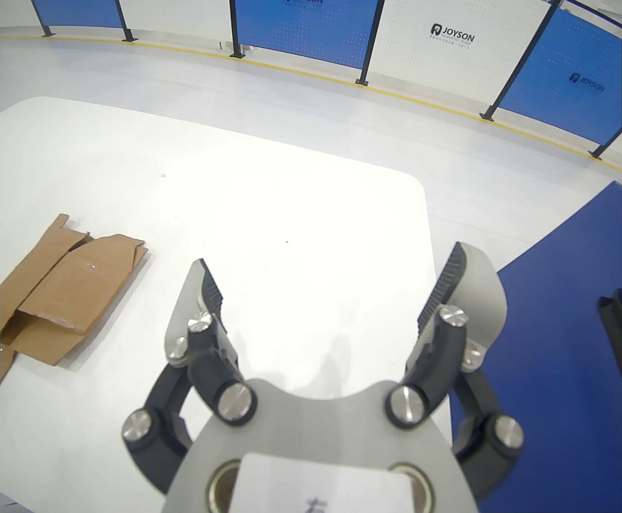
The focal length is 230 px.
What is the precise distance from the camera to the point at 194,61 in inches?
99.11

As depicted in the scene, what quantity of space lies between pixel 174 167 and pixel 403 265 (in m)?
0.43

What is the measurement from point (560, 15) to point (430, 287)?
125.66 inches

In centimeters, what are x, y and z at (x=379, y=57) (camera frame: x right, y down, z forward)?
(63.1, -202.6, 248.0)

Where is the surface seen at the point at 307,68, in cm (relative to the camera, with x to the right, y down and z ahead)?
(-16.2, -209.1, 272.4)

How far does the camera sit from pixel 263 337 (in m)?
0.26

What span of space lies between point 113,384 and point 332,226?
0.33 meters

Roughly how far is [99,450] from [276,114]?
2.26m

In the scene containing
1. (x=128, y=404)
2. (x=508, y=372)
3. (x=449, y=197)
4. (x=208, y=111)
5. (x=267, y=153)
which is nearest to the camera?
(x=128, y=404)

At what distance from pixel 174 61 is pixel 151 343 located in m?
3.43

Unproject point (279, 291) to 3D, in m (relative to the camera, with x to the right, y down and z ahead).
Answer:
(-0.052, 0.061, 0.302)

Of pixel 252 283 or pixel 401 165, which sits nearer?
pixel 252 283

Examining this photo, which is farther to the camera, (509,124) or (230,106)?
(509,124)

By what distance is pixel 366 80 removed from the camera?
2678mm

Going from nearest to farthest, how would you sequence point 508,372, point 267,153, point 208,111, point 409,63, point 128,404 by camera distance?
point 128,404, point 508,372, point 267,153, point 208,111, point 409,63

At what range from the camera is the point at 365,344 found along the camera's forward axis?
27.7 centimetres

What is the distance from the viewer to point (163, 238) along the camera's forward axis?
32.0 centimetres

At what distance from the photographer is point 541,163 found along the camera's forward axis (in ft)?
7.30

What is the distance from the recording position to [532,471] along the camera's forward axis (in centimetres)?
21.2

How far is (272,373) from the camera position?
0.24m

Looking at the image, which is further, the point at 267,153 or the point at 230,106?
the point at 230,106

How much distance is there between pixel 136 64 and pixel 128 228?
3250 mm

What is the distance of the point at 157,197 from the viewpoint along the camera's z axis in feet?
1.19
